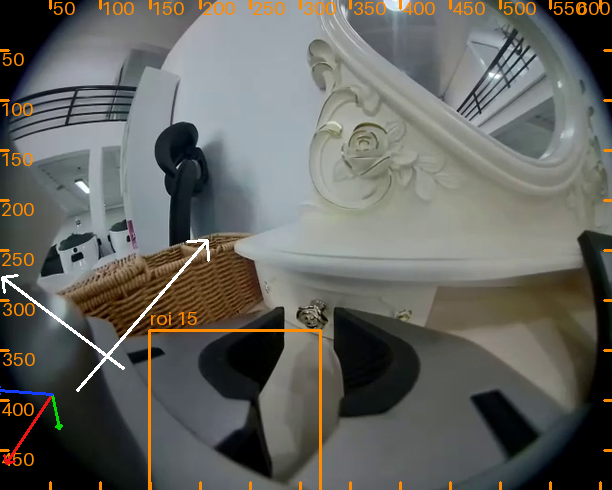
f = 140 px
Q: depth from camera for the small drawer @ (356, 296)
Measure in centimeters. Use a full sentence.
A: The camera sees the small drawer @ (356, 296) at a depth of 11.5 centimetres.
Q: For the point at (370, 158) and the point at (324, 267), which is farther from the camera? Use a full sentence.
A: Of the point at (370, 158) and the point at (324, 267), the one sitting further away is the point at (370, 158).
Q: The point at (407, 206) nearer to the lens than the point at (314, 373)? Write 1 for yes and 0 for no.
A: 0
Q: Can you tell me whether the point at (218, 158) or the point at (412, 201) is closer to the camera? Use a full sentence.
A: For the point at (218, 158) versus the point at (412, 201), closer to the camera is the point at (412, 201).
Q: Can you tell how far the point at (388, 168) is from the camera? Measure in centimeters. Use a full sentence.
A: The z-distance from the camera to the point at (388, 168) is 15.9 centimetres.
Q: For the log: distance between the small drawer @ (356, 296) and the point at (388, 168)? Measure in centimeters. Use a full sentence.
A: The straight-line distance between the small drawer @ (356, 296) and the point at (388, 168) is 15.8 centimetres.
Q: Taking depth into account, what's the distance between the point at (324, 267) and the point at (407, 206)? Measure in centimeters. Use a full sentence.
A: The point at (407, 206) lies at a distance from the point at (324, 267) of about 14.9 centimetres.
